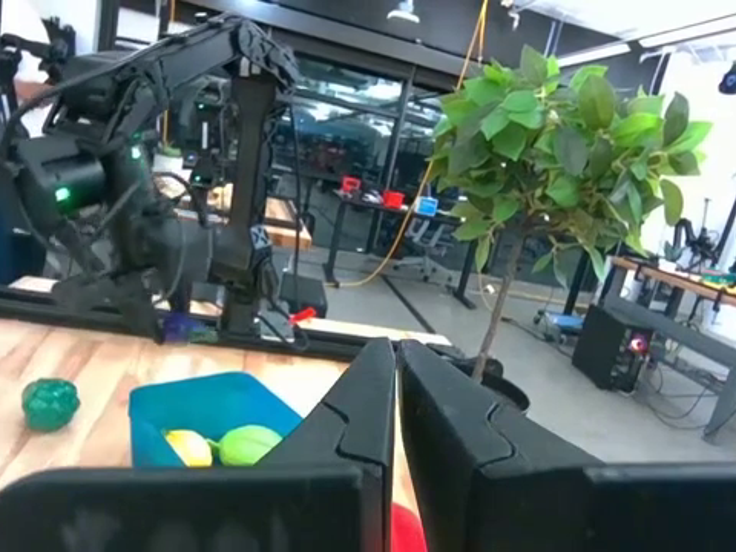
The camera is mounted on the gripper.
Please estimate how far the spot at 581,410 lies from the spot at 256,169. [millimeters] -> It's about 2754 millimeters.
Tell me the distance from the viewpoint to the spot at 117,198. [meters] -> 0.433 meters from the camera.
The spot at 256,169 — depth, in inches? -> 25.2 inches.
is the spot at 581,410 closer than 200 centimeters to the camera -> Nope
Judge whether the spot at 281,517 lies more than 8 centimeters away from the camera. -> Nope
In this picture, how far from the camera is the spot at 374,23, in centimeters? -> The depth is 390.8 centimeters.
